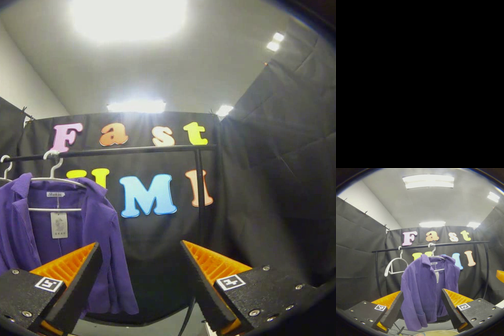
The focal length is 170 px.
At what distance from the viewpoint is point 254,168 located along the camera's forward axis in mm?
869

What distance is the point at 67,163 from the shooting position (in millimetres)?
1063

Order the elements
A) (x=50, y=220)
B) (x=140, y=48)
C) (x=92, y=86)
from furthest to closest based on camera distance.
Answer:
1. (x=92, y=86)
2. (x=140, y=48)
3. (x=50, y=220)

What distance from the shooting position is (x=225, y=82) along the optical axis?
2272 millimetres

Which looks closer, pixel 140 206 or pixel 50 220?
pixel 50 220

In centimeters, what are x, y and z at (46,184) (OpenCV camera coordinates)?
(-33.4, 5.3, 35.7)

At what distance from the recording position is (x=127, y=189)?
3.375 feet

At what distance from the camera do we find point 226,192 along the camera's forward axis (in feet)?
3.476

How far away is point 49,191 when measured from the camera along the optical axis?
1.182 feet

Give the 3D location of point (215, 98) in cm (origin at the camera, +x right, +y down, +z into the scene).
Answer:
(96.3, -148.7, 278.8)

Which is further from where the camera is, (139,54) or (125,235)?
(139,54)

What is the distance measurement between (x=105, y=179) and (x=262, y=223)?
1025 mm

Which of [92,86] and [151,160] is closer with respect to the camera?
[151,160]

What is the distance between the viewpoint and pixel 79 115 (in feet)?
4.178

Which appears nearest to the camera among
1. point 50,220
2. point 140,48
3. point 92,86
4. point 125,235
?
point 50,220

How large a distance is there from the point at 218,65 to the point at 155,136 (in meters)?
1.785

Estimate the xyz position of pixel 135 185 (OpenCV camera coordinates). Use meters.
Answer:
(-0.214, 0.132, 1.052)

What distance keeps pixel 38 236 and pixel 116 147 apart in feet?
3.176

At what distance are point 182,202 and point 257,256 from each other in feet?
2.006

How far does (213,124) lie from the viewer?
4.590ft

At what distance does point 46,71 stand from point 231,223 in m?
3.047

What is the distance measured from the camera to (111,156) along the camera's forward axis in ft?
3.758

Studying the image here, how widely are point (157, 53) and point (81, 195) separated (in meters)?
2.177
